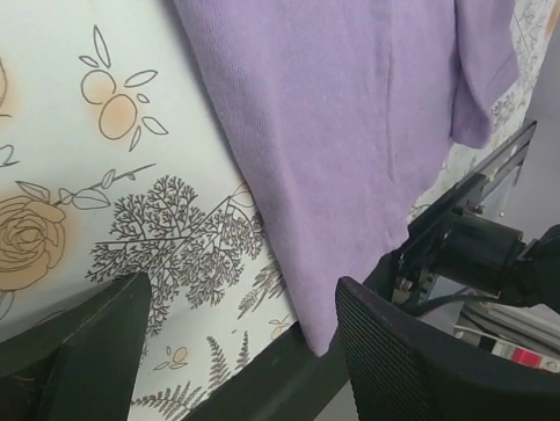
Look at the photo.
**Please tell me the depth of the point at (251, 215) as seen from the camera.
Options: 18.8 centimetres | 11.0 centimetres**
18.8 centimetres

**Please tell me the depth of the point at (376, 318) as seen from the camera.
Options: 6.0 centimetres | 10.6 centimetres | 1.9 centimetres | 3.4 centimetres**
10.6 centimetres

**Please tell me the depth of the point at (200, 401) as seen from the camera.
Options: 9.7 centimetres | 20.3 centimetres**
20.3 centimetres

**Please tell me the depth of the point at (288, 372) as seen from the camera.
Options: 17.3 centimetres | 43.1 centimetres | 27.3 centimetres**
27.3 centimetres

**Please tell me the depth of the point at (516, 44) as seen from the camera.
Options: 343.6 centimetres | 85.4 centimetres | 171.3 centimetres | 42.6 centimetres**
42.6 centimetres

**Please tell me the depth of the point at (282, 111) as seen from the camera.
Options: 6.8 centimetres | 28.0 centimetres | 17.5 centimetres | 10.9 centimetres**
17.5 centimetres

